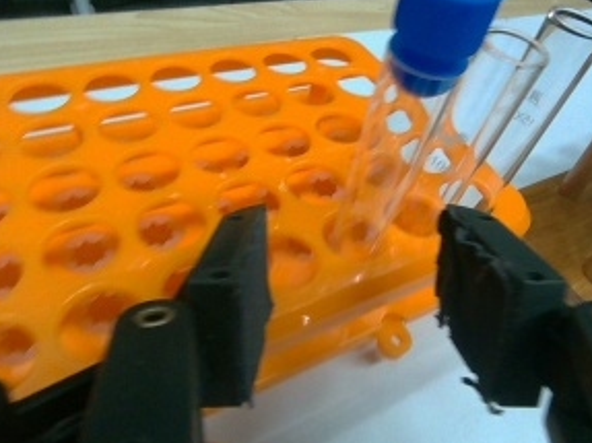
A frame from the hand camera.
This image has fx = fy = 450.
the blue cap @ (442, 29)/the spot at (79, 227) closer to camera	the blue cap @ (442, 29)
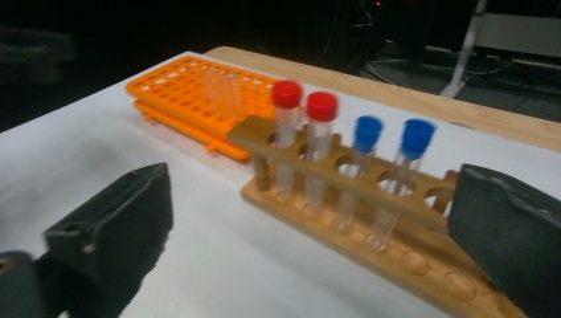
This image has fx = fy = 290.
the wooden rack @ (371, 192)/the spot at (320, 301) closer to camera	the wooden rack @ (371, 192)
